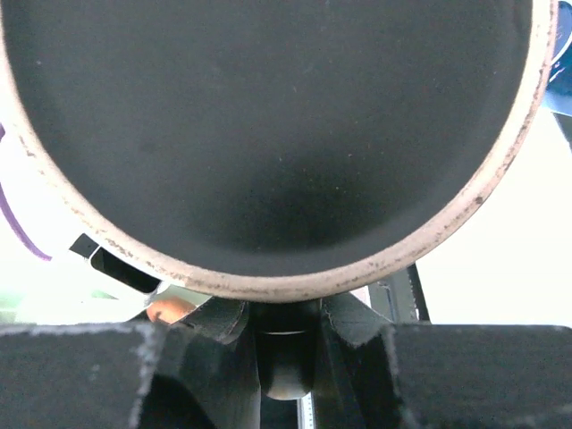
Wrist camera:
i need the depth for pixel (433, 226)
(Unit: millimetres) Somewhere near 65 mm.
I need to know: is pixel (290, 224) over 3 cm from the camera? yes
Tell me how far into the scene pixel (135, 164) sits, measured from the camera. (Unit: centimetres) Depth: 6.3 cm.
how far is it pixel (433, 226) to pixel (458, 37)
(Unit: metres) I'd say 0.033 m.
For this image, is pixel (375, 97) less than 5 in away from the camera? yes
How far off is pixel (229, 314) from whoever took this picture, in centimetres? Its depth is about 8.1 cm.
